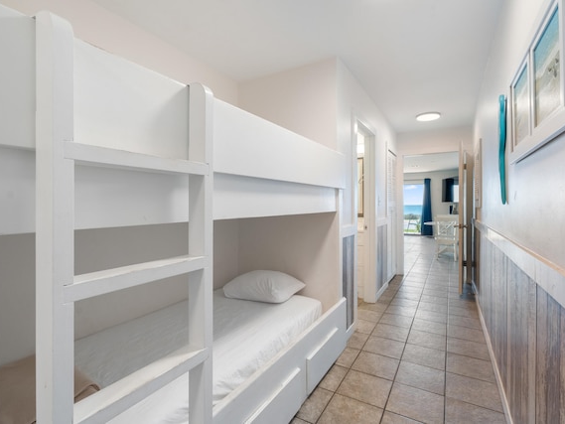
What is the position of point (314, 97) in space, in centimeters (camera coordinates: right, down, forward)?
(27, -95, 233)

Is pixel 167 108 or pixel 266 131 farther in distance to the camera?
pixel 266 131

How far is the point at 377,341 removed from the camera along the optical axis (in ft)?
7.90

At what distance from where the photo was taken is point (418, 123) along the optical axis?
4046 millimetres

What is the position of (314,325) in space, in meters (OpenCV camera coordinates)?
(0.21, 0.73, 1.81)

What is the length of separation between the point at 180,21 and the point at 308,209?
4.93ft

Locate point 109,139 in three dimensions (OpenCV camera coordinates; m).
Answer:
(-0.43, -0.18, 0.71)

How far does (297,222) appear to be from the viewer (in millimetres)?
2390

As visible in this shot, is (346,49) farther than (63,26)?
Yes

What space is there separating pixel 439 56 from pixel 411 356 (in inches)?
94.2

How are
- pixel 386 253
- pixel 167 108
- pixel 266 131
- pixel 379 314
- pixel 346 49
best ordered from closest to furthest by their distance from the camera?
pixel 167 108, pixel 266 131, pixel 346 49, pixel 379 314, pixel 386 253

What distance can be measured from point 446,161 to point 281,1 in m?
7.14

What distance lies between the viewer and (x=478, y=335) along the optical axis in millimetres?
2472

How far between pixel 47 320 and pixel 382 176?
143 inches

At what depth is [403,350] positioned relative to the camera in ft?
7.37

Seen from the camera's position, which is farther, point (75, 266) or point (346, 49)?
point (346, 49)

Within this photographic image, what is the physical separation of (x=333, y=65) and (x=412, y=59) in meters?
0.66

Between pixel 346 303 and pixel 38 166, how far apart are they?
2186mm

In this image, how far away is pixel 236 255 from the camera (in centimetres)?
269

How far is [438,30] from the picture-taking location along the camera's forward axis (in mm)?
1905

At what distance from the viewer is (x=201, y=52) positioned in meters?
2.24

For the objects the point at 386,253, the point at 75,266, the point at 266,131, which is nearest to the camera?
the point at 266,131

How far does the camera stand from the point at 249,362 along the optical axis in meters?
1.33
